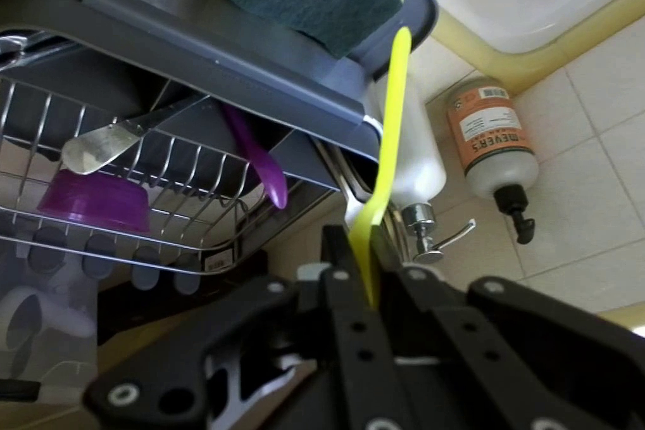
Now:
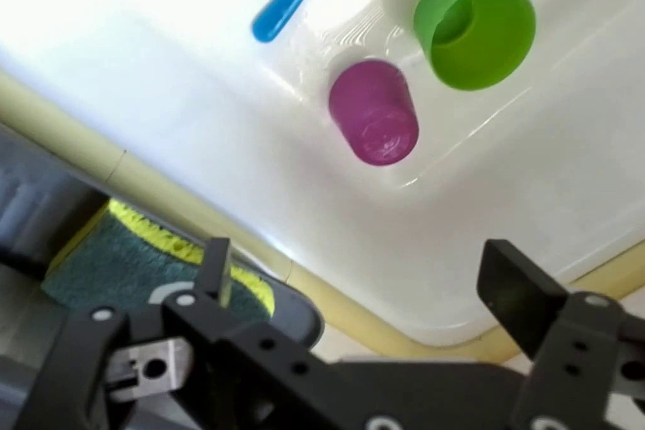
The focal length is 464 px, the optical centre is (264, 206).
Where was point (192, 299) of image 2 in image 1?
on the gripper
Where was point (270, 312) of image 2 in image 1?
[401, 0]
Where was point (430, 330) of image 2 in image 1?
[512, 37]
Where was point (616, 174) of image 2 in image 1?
out of view
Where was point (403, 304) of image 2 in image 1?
[491, 14]
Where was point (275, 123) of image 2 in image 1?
out of view
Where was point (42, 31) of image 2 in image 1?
out of view
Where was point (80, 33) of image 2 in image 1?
out of view
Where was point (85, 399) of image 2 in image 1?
on the gripper
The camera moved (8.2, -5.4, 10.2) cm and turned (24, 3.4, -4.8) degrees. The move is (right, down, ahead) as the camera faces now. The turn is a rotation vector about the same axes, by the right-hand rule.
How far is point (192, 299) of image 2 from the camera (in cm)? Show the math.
In image 1: it moves with the camera, so can't triangulate
Depth ≈ 11.5 cm
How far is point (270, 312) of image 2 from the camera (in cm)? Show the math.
In image 1: (401, 0)
Lens distortion: small
With the camera's turn undone = (401, 0) rotated by (-24, -3.4, 4.8) degrees = (369, 217)
Shift in x = 369 - 270 = 99 px
Pixels from centre = 369 - 264 = 105 px
Depth = (focal length × move right - pixels from centre × move ahead) / shift = (464 × 8.2 - 105 × 10.2) / 99 = (3804.8 - 1071) / 99 = 2733.8 / 99 = 27.6 cm
